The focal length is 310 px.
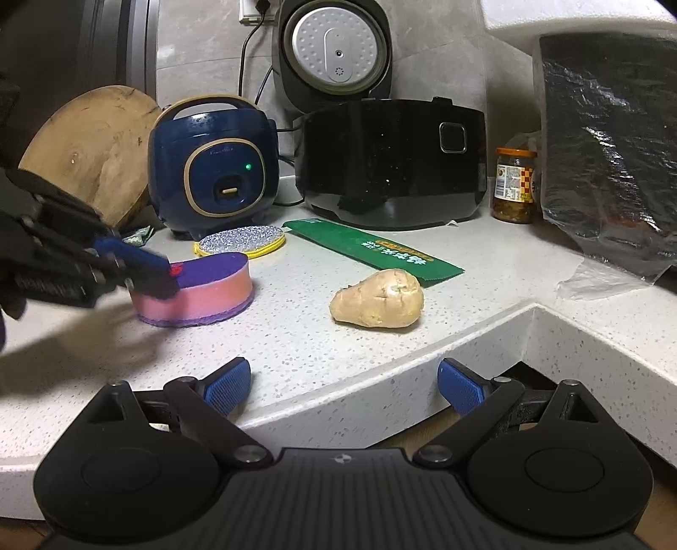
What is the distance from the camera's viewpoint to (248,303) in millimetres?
236

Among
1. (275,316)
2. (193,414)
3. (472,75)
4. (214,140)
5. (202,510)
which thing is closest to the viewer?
(202,510)

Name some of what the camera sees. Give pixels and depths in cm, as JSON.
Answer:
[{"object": "blue rice cooker", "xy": [211, 169], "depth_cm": 37.0}, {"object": "sponge", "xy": [211, 291], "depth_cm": 20.5}, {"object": "wooden board", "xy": [93, 143], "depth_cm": 41.4}, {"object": "speckled white counter", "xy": [295, 338], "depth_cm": 19.2}, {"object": "green flat wrapper", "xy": [372, 253], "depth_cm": 30.0}, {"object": "black cooker", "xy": [393, 165], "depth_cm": 35.7}]

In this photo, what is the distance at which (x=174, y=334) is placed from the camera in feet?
0.661

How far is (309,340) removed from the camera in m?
0.190

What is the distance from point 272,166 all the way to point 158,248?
21.8 centimetres

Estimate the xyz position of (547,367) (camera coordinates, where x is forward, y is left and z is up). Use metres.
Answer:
(0.197, -0.153, -0.060)

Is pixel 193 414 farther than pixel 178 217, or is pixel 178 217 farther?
pixel 178 217

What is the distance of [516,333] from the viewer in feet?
0.649

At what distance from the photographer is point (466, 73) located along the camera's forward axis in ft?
1.582

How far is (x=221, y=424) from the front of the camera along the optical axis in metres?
0.067

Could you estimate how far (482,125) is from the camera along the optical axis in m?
0.384

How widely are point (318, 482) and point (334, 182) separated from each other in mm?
410

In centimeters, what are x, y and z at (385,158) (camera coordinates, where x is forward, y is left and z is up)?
(35.5, -5.1, 15.4)

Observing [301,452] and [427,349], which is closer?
[301,452]

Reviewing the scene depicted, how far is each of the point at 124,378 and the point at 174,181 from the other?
0.315m

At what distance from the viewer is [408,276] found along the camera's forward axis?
18.8cm

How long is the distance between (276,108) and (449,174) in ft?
1.389
